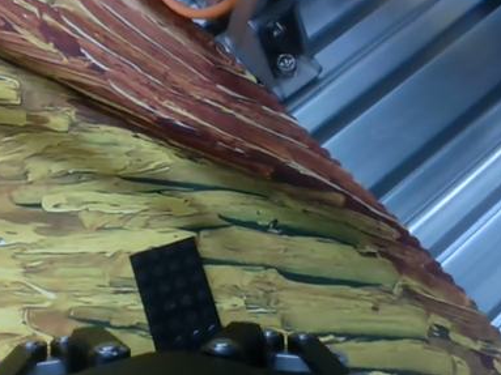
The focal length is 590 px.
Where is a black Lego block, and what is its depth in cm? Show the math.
Location: (174, 289)
Edges: (145, 308), (210, 289)
Size in the image = sqrt((210 - 145)**2 + (308 - 289)**2) = 68 px
Physical size ~ 3.0 cm
Depth = focal length * physical size / size in the image = 590 * 3.0 / 68 = 26.0 cm
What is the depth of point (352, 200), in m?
0.280
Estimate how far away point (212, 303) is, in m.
0.260
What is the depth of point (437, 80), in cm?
30.1
